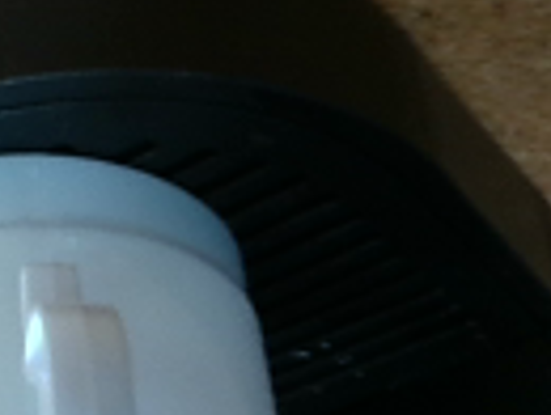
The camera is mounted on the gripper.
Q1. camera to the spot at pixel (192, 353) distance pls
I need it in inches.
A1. About 6.2in from the camera.

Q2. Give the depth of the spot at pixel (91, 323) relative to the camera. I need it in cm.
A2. 12.5cm from the camera.

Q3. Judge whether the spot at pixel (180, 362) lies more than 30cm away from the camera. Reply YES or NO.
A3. NO

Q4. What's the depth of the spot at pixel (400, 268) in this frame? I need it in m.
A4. Close to 0.201m.

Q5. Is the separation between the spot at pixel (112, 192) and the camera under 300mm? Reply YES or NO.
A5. YES

